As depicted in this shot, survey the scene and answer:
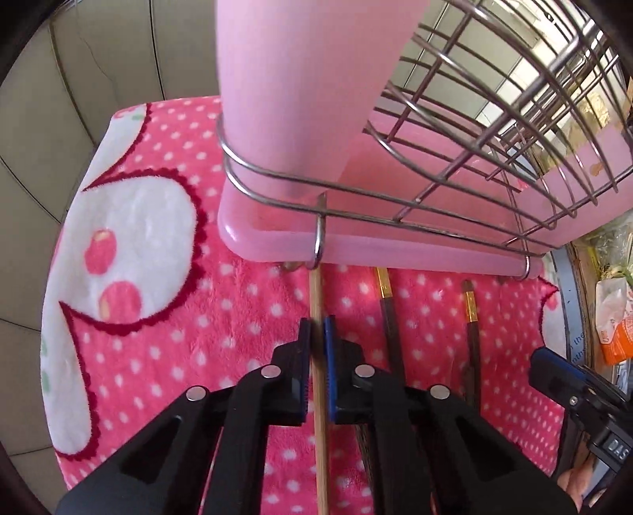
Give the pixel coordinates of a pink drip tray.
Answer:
(355,249)

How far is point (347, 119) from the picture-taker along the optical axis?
0.069 meters

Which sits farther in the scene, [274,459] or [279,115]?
[274,459]

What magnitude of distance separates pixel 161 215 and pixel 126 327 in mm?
74

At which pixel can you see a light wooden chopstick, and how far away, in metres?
[319, 436], 0.100 metres

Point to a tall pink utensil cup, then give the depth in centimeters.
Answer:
(300, 79), 5.1 centimeters

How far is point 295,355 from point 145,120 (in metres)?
0.225

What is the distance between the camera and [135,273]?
0.384 feet

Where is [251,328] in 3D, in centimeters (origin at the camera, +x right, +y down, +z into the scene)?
(-3.5, 3.5, 12.3)

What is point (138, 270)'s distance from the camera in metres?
0.118

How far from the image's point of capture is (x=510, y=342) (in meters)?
0.156

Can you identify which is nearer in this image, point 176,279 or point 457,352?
point 176,279

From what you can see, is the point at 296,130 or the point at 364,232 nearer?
the point at 296,130

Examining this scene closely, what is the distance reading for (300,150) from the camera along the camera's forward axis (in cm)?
7.9

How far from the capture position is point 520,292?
0.180 m

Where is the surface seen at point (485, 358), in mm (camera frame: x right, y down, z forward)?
(130, 76, 146)

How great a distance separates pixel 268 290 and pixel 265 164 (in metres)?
0.070

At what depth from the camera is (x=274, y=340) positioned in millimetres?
124

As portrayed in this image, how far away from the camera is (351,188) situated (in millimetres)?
90

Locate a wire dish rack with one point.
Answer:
[474, 138]

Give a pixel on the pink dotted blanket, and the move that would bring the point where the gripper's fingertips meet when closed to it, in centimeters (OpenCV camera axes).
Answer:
(244,316), offset (-3.9, -0.5, -0.7)

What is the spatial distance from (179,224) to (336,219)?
9.7cm
